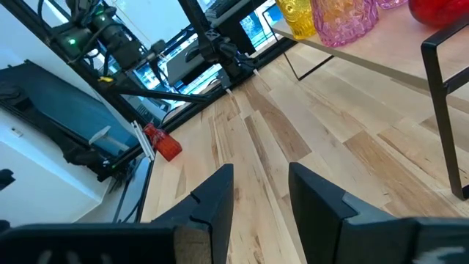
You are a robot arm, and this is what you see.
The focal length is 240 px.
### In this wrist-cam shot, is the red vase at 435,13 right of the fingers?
yes

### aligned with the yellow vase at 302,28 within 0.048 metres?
no

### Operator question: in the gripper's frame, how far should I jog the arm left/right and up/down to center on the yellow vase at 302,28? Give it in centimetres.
right: 8.2 centimetres, up: 7.6 centimetres

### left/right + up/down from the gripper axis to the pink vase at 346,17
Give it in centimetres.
right: 10.8 centimetres, up: 8.3 centimetres

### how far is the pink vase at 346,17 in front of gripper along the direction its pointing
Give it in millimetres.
about 197 millimetres

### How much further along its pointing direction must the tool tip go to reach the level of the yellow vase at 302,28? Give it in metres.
about 0.291 metres

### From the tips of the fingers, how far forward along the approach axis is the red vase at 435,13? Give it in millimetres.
about 123 millimetres

